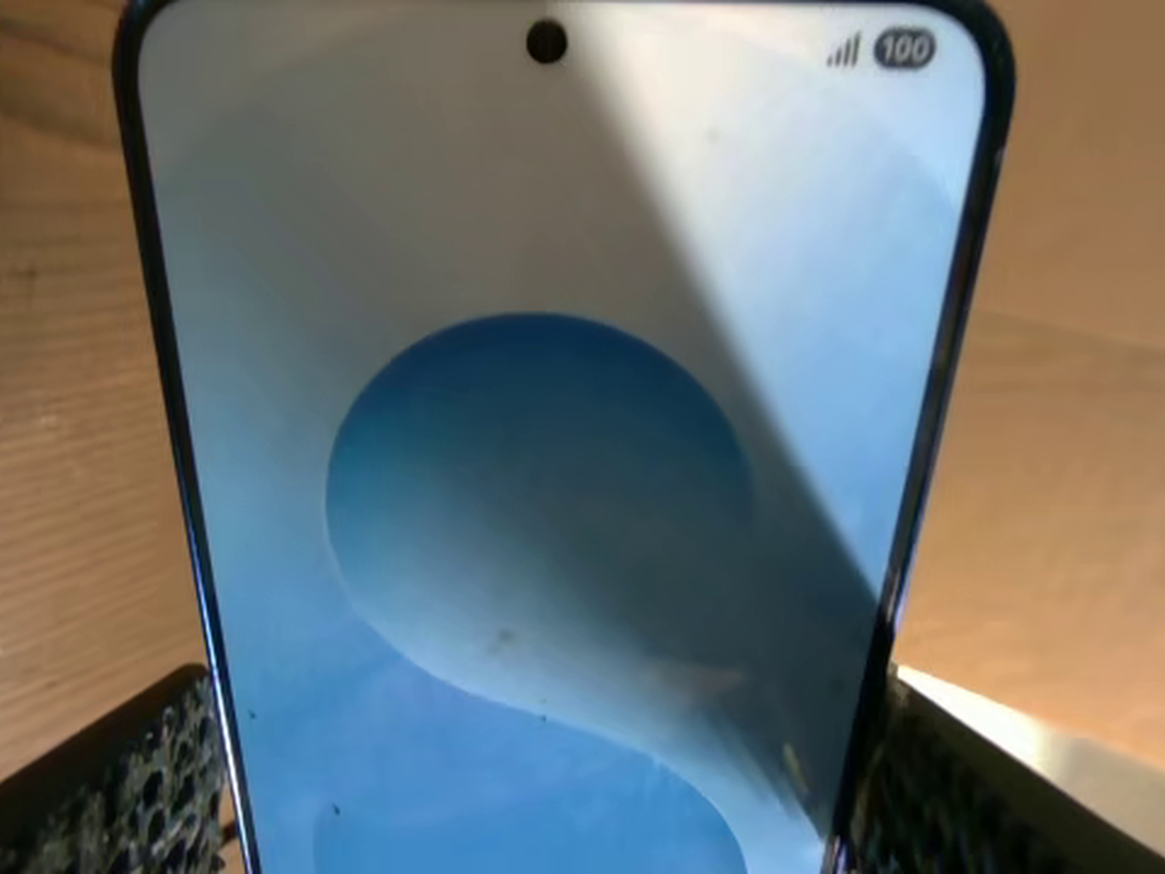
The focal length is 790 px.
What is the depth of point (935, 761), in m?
0.08
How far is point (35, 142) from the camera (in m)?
0.17
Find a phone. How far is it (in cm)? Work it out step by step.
Position in the image: (564, 239)
Opposite edges: (173, 436), (935, 436)
Size in the image = 935 - 173 = 762 px
True size ≈ 7.6 cm
Depth = focal length * true size / size in the image = 790 * 7.6 / 762 = 7.9 cm
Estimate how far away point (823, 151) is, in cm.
6.8
